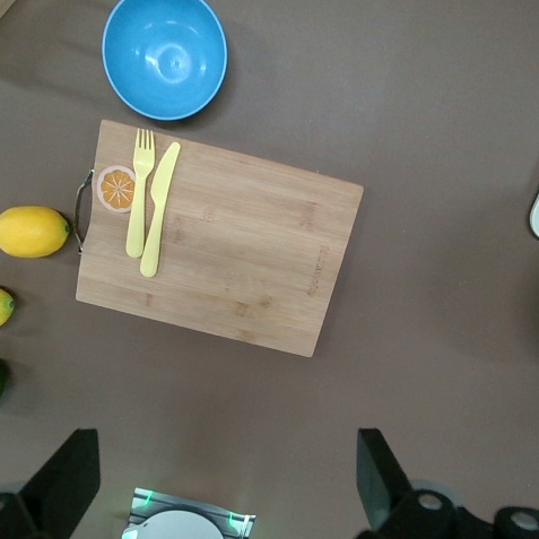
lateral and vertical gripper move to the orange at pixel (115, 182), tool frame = Left: 6 in and up: 6 in
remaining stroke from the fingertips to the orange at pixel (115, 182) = 15 in
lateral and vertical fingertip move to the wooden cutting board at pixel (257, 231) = Right: 0 in and up: 3 in
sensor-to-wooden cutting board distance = 22 in
